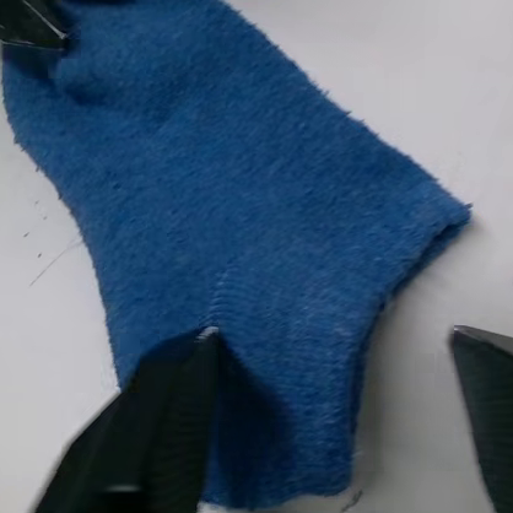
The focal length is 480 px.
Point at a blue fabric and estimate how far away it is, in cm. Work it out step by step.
Location: (238, 208)
Endpoints: (112, 344), (324, 94)
Apparent size = sqrt((324 - 112)^2 + (344 - 94)^2) = 328 px
Physical size ≈ 8.3 cm
Distance = focal length * physical size / apparent size = 480 * 8.3 / 328 = 12.1 cm
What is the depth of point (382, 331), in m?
0.102
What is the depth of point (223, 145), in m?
0.125
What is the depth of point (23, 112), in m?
0.155
